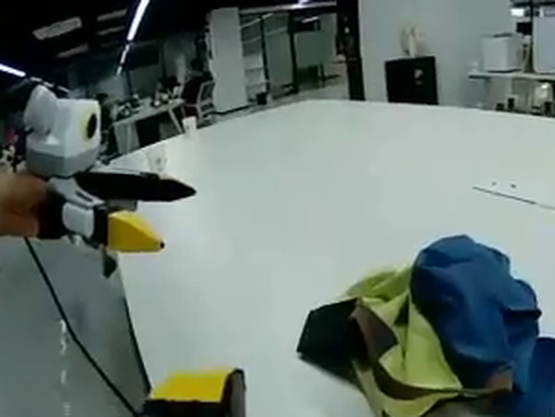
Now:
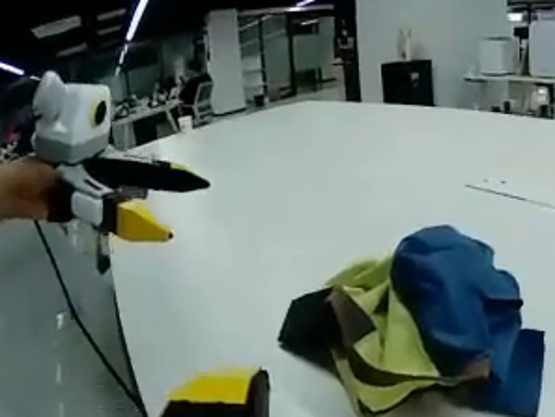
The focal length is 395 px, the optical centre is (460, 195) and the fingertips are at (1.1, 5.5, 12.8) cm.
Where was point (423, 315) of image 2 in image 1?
[444, 327]
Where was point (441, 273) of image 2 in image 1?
[461, 286]
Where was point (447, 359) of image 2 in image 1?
[469, 371]
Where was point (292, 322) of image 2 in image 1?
[311, 333]
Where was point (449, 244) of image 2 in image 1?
[467, 255]
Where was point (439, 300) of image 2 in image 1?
[460, 313]
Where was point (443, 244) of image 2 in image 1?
[462, 255]
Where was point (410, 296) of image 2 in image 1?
[430, 308]
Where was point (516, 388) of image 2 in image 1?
[536, 397]
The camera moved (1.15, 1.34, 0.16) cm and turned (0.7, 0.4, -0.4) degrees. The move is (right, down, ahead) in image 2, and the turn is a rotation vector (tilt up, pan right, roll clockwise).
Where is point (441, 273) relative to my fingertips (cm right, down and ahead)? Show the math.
Match in image 1: (461, 286)
Lens distortion: small
Corrected for the turn = (461, 286) rotated by (-0.7, -0.4, 0.4) degrees = (458, 291)
Shift in y = 291 - 273 = 18 px
Pixels from centre = 291 - 195 = 96 px
Depth = (focal length * move down - pixels from centre * move ahead) / shift = (395 * 1.34 - 96 * 0.16) / 18 = (529.3 - 15.36) / 18 = 513.94 / 18 = 28.6 cm
Right of the camera = (x - centre x) * depth / focal length = (441 - 460) * 28.6 / 395 = -1.4 cm
Down from the camera = (y - centre y) * depth / focal length = (273 - 195) * 28.6 / 395 = 5.6 cm
Offset = (right, down, depth) - fingertips = (-1.4, 5.6, 28.6) - (1.1, 5.5, 12.8) = (-2.5, 0.1, 15.8) cm
Is that point where the fingertips would close? no
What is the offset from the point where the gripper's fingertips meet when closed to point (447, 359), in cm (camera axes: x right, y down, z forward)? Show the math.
Match in image 1: (469, 371)
Lens distortion: too large to triangulate
Depth ~ 25.4 cm
Right of the camera ~ -0.9 cm
Down from the camera ~ 11.2 cm
Offset = (right, down, depth) - fingertips = (-0.9, 11.2, 25.4) - (1.1, 5.5, 12.8) = (-2.0, 5.7, 12.6) cm
Is that point where the fingertips would close? no
